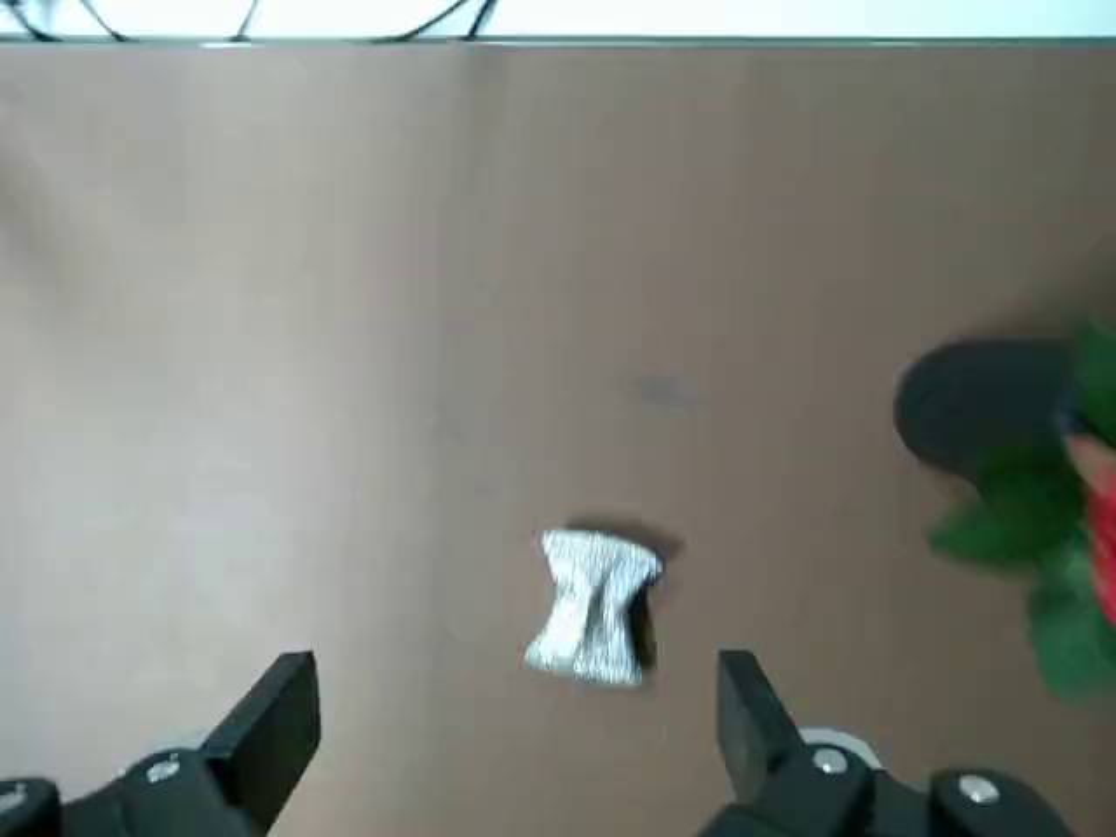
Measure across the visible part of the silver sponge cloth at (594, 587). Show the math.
Real span ≈ 11.6 cm
Edges: (578, 676), (605, 534)
Span in pixels = sqrt((605 - 578)^2 + (676 - 534)^2) = 145 px
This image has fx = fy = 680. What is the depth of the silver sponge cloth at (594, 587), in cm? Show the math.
Depth = focal length * real span / span in pixels = 680 * 11.6 / 145 = 54.4 cm
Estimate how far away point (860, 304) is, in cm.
49.4
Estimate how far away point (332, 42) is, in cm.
51.4
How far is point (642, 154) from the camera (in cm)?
49.9
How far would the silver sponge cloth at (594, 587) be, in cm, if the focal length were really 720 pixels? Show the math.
Depth = focal length * real span / span in pixels = 720 * 11.6 / 145 = 57.6 cm
